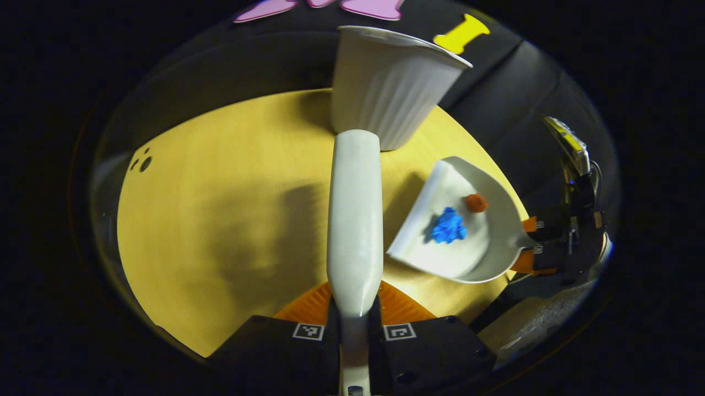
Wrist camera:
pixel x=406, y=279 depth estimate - 20.8 cm
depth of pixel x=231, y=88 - 23.5 cm
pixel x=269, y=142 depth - 27.0 cm
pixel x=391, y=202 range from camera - 26.1 cm
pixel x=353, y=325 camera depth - 8.2 cm
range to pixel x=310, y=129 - 30.0 cm
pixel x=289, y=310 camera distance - 8.4 cm
